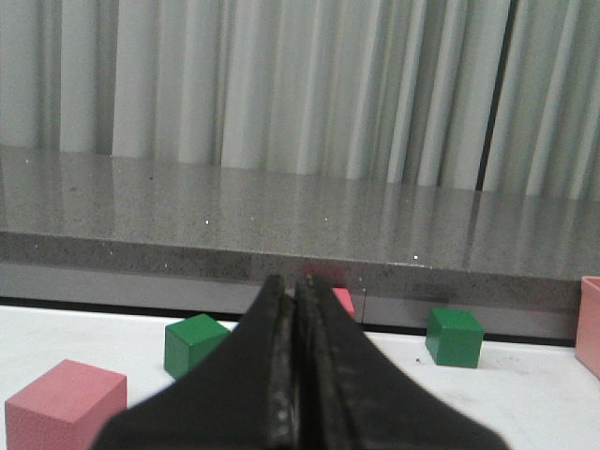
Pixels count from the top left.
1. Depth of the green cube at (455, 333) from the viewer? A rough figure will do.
53 centimeters
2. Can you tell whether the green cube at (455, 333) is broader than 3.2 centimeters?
Yes
